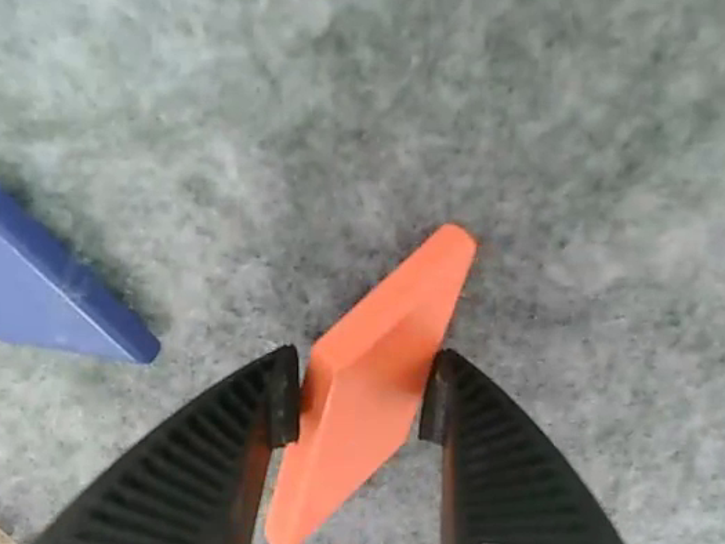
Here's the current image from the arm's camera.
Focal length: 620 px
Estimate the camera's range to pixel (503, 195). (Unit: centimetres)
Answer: 11.7
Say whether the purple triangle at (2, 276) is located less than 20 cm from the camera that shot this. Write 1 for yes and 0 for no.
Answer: 1
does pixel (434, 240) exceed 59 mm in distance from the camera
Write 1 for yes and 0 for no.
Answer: 1
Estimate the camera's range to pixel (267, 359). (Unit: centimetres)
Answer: 11.7
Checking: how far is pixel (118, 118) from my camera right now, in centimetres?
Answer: 11.2
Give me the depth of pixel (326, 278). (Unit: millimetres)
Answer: 124
